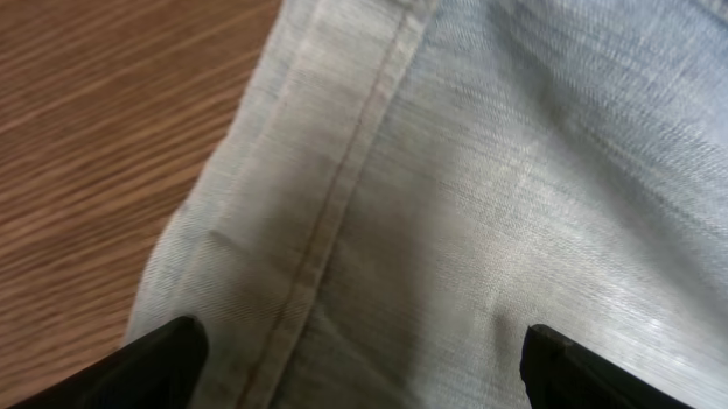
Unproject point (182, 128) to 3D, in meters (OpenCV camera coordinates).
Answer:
(-0.065, -0.027, 0.134)

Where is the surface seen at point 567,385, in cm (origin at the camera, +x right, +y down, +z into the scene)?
(4.1, 3.7, 7.6)

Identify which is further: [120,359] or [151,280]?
[151,280]

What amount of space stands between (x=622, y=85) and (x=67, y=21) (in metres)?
0.197

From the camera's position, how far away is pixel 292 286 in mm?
130

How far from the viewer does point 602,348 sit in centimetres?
12.4

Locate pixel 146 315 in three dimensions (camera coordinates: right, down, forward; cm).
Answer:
(-7.8, 4.0, 13.5)

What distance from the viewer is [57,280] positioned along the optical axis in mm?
137

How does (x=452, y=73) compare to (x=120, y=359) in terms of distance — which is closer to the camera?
(x=120, y=359)

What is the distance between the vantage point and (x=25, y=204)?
0.138 m

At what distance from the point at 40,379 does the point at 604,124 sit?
0.718 feet

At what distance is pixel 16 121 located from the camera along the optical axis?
0.139 metres

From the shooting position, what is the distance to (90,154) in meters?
0.137

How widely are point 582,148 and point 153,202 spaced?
0.490 ft

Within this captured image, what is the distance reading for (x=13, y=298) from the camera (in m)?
0.138

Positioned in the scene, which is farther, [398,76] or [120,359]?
[398,76]

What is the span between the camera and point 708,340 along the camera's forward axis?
122mm

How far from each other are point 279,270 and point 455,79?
0.291 feet

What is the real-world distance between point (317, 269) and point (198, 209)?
4.8 cm

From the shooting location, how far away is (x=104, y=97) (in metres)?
0.136

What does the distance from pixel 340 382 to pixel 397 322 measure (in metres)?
0.029
